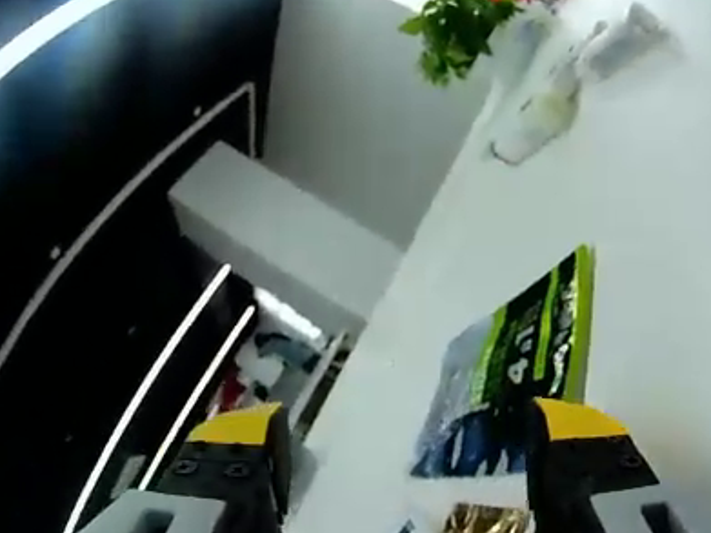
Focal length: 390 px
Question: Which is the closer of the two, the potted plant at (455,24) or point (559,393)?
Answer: Looks like point (559,393).

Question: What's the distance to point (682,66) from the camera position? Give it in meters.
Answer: Somewhere near 0.139 meters.

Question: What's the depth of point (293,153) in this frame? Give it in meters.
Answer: 3.874 meters.

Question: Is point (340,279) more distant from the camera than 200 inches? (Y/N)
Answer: N

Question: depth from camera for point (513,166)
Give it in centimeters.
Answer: The depth is 44.2 centimeters.

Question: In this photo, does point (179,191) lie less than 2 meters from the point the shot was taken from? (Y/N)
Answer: N

